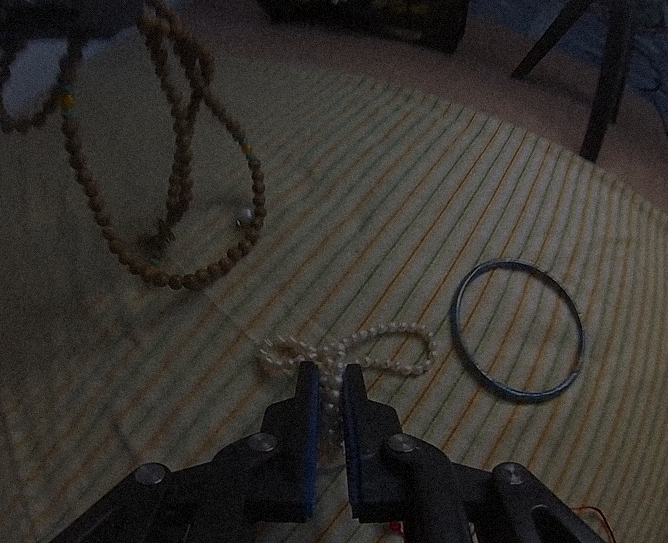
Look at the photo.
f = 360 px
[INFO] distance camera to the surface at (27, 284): 0.164 m
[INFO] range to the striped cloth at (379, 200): 0.185 m
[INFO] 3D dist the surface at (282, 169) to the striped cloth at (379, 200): 0.059 m
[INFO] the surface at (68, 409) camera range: 0.128 m
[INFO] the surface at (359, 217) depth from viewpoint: 0.179 m
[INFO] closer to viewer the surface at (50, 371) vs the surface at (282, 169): The surface at (50, 371)
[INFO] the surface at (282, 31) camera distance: 0.321 m
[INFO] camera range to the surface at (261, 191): 0.183 m
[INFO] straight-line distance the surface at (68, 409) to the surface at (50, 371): 0.027 m
